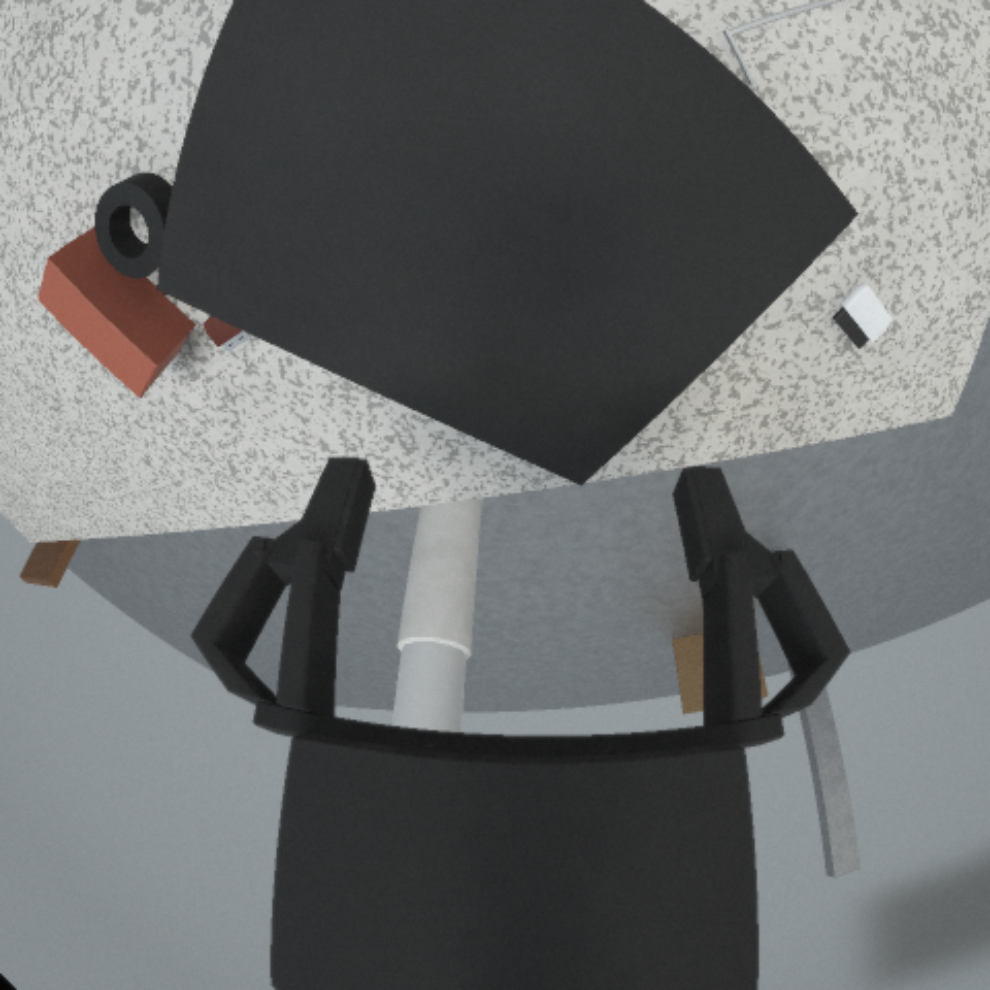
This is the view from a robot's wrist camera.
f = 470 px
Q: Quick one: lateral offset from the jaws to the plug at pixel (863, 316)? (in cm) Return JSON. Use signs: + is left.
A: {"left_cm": -19.4}
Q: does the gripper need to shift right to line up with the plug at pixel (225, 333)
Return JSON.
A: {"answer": false}
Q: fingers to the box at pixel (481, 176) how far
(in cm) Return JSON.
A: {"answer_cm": 10.3}
